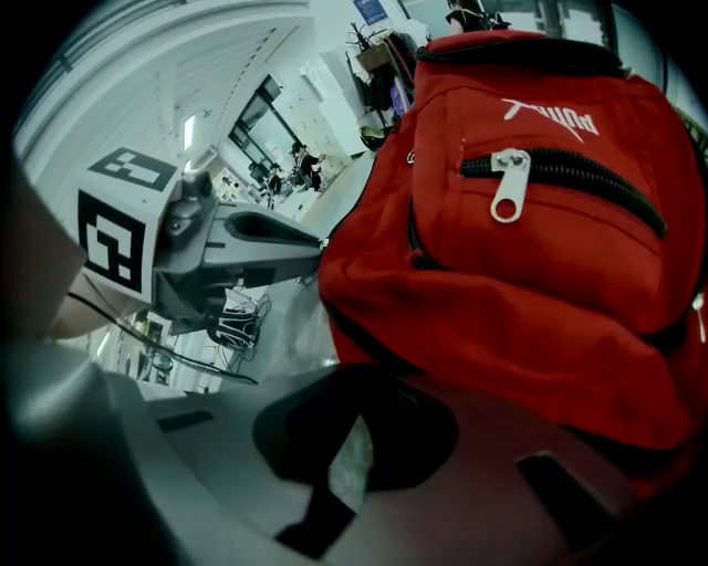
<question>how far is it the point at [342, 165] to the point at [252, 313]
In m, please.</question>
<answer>2.81 m.</answer>
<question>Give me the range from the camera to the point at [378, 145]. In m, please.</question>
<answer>2.06 m.</answer>
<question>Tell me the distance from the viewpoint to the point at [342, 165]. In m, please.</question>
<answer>2.67 m.</answer>
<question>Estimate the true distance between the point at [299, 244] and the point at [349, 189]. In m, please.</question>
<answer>2.10 m.</answer>
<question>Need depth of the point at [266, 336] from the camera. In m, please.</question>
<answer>1.24 m.</answer>
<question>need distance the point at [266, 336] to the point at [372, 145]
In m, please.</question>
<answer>2.80 m.</answer>
